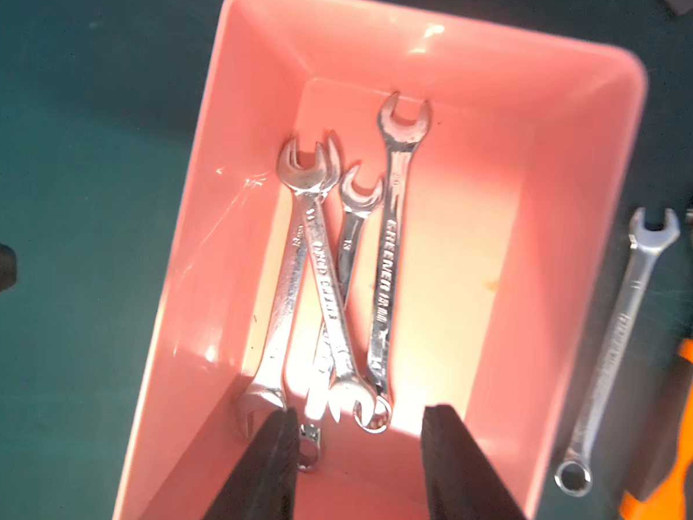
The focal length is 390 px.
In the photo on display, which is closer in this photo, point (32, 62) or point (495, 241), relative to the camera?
point (495, 241)

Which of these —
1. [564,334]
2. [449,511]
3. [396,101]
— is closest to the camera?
[449,511]

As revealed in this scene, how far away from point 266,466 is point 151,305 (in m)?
0.212

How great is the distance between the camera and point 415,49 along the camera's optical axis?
164 mm

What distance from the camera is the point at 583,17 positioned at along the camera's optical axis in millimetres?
201

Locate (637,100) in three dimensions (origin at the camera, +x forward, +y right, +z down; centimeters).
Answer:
(12.7, 9.9, -5.1)

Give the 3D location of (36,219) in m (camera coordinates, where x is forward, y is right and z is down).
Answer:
(0.263, -0.210, -0.026)

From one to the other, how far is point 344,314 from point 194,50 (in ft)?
0.591

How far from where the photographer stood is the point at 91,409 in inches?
10.59

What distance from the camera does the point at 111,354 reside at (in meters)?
0.263

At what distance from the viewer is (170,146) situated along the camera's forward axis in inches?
9.60

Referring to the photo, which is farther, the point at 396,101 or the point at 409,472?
the point at 409,472

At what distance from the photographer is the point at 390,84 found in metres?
0.208

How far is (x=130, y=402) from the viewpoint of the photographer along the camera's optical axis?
26.4 cm

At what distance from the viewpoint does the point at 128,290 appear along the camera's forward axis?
0.257 metres

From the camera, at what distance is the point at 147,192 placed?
249mm

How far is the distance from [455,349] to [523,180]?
9.7cm

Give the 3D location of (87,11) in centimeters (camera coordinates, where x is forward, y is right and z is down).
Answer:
(24.4, -17.2, -15.3)

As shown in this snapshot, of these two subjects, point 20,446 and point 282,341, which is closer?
point 282,341

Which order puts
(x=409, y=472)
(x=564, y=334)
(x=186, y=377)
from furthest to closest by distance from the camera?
(x=409, y=472)
(x=186, y=377)
(x=564, y=334)

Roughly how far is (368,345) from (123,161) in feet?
0.629

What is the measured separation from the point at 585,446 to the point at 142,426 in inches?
8.85

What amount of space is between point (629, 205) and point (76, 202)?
337 mm
